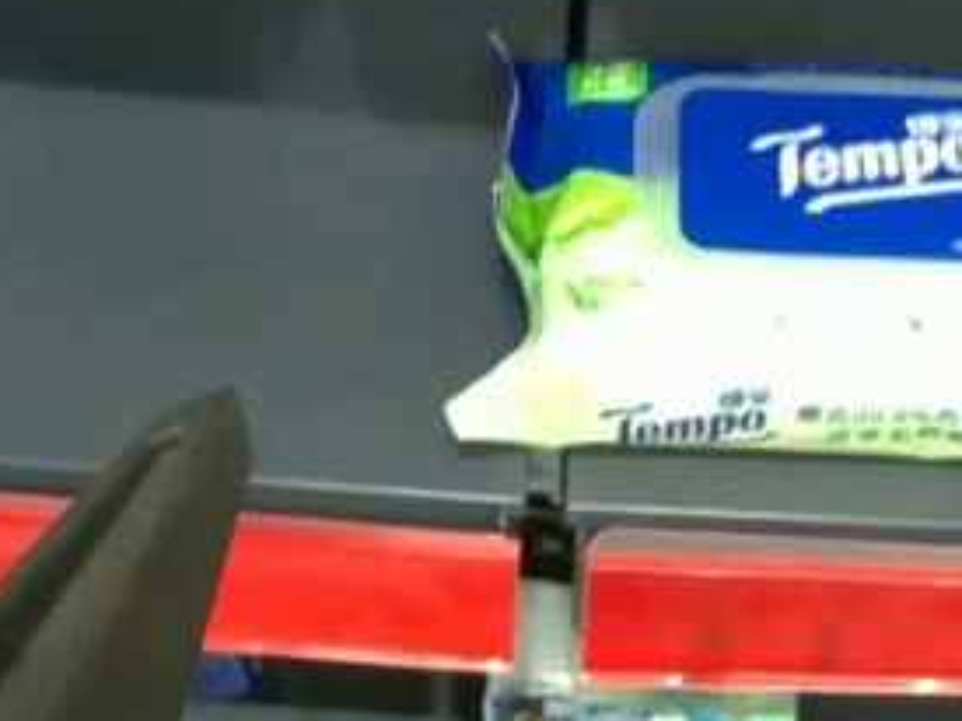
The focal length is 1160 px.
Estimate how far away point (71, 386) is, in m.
0.299
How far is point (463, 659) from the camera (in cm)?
30.2
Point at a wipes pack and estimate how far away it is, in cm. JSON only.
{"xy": [858, 260], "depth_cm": 27.3}
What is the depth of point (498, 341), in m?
0.317
